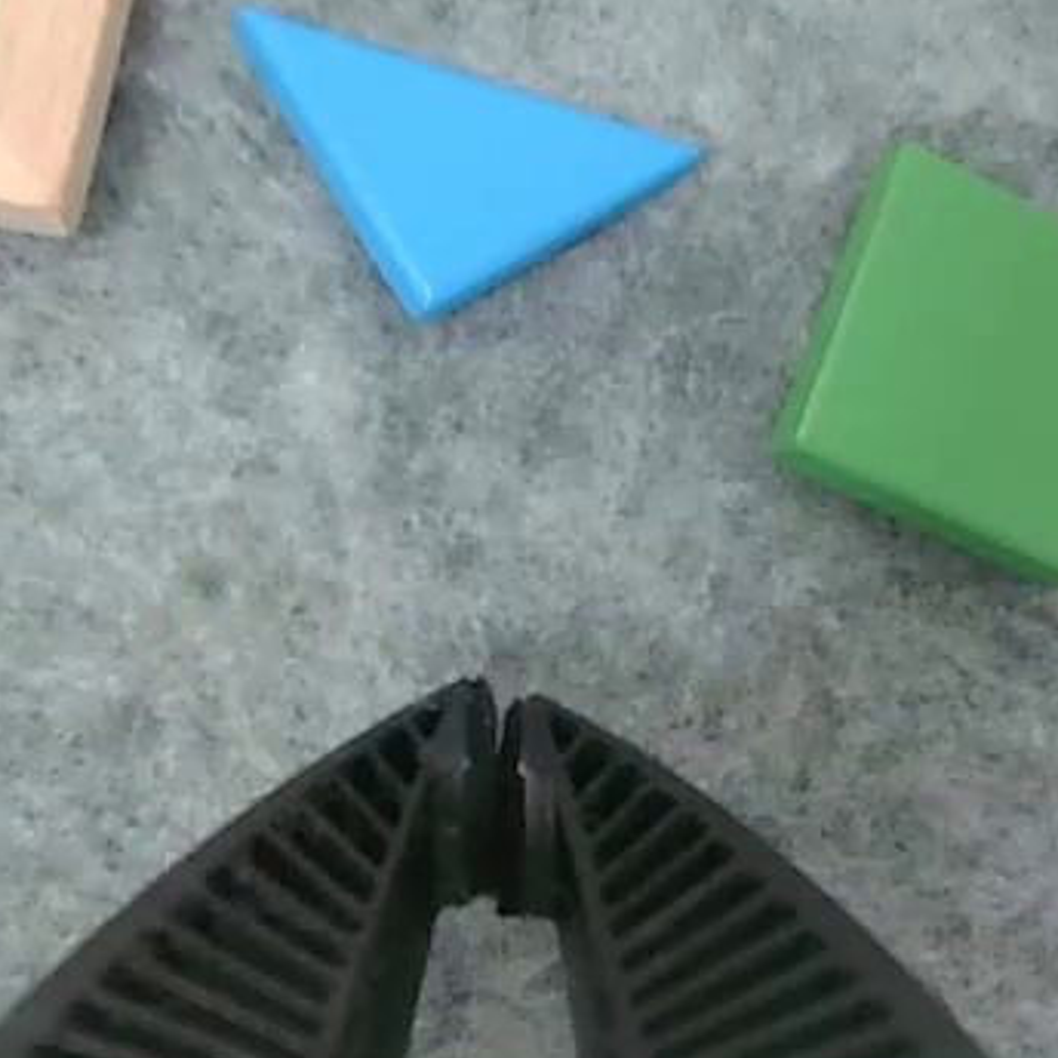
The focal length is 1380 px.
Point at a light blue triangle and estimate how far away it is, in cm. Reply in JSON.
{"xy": [456, 173], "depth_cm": 13.5}
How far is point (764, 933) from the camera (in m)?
0.097
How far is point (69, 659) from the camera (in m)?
0.131
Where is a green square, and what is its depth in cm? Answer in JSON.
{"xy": [982, 364], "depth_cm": 14.3}
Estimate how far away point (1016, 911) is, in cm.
14.7
